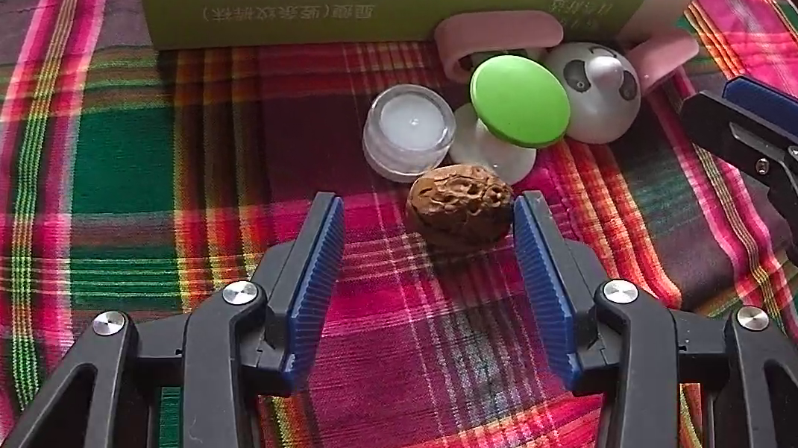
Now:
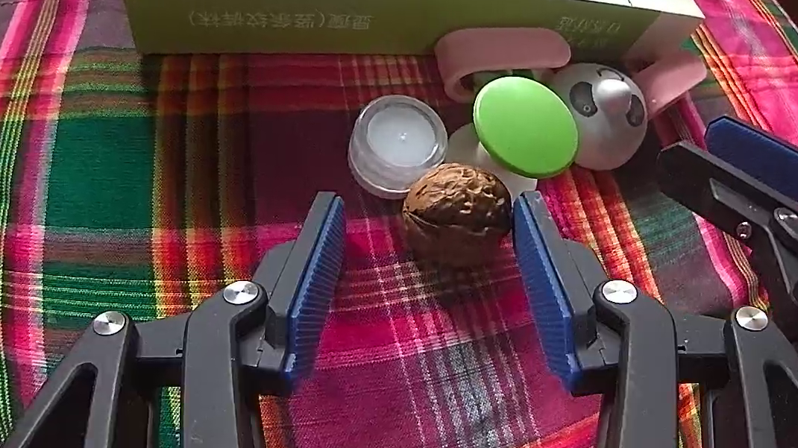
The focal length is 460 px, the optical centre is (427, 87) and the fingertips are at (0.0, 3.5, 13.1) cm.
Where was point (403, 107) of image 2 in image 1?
[412, 95]
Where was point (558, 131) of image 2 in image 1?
[553, 106]
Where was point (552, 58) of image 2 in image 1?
[546, 38]
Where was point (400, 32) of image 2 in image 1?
[401, 19]
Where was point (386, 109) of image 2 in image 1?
[397, 98]
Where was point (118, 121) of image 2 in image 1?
[138, 113]
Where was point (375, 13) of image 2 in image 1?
[377, 3]
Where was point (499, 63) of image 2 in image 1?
[495, 44]
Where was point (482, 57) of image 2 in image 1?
[479, 39]
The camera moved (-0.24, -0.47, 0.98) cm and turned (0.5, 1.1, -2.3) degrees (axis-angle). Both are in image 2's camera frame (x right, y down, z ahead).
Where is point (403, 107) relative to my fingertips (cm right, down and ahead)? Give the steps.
Same point in image 1: (412, 95)
Lens distortion: small
With the camera's turn undone = (412, 95) rotated by (-0.5, -1.1, 2.3) degrees = (403, 98)
Parallax in y = 98 − 107 = -9 px, too small to triangulate
Depth ≈ 13.4 cm
Right of the camera = (x − centre x) × depth ÷ focal length = (403 − 427) × 13.4 ÷ 460 = -0.7 cm
Down from the camera = (y − centre y) × depth ÷ focal length = (107 − 87) × 13.4 ÷ 460 = 0.6 cm
Offset = (right, down, depth) − fingertips = (-0.7, 0.6, 13.4) − (0.0, 3.5, 13.1) = (-0.7, -2.9, 0.3) cm
If I closed now, would that point be between the fingertips? no
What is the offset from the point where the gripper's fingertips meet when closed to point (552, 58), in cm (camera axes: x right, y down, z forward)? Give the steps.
Same point in image 1: (546, 38)
Lens distortion: too large to triangulate
Depth ≈ 15.8 cm
Right of the camera = (x − centre x) × depth ÷ focal length = (552 − 427) × 15.8 ÷ 460 = 4.3 cm
Down from the camera = (y − centre y) × depth ÷ focal length = (58 − 87) × 15.8 ÷ 460 = -1.0 cm
Offset = (right, down, depth) − fingertips = (4.3, -1.0, 15.8) − (0.0, 3.5, 13.1) = (4.3, -4.5, 2.7) cm
If I closed now, would that point be between the fingertips? no
